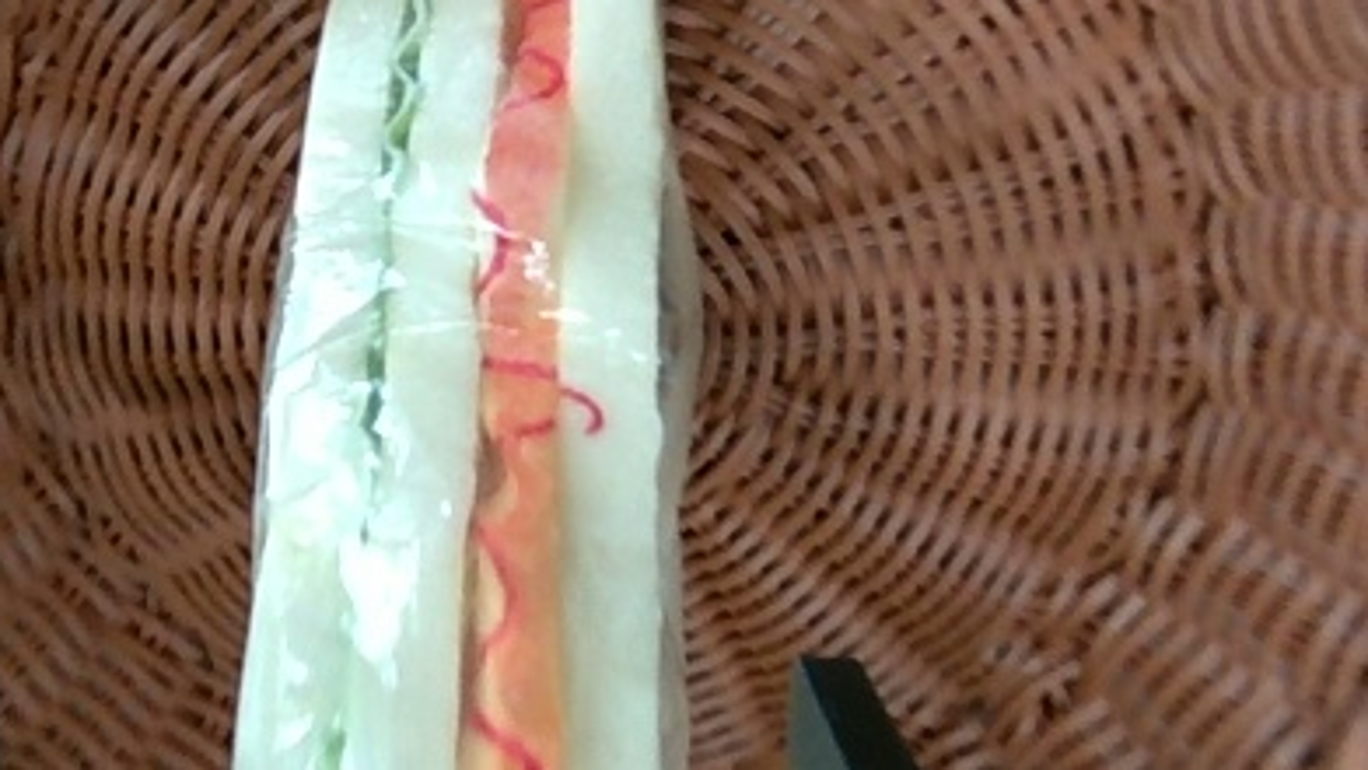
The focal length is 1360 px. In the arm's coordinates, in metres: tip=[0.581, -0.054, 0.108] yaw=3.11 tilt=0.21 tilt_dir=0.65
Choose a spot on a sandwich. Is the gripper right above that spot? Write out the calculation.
Sandwich: pixel (477, 502)
Spot straight below the gripper: (402, 676)
Gap right in the picture ≈ 0.008 m
Gap up in the picture ≈ 0.022 m
Picture right, in the arm's axes = (cos(yaw), sin(yaw)) = (cos(3.11), sin(3.11)) = (-1.000, 0.032)
Picture up, in the arm's axes = (-sin(yaw), cos(yaw)) = (-0.032, -1.000)
Move = gap right × picture right + gap up × picture up = 0.008 × (-1.000, 0.032) + 0.022 × (-0.032, -1.000) = (-0.009, -0.022) m
New position = tip + move = (0.581, -0.054) + (-0.009, -0.022) = (0.572, -0.076) m
Distance to move = √((-0.009)² + (-0.022)²) = 0.024 m
Lined up (within 0.02 m)? 0.024 ≥ 0.02, so no
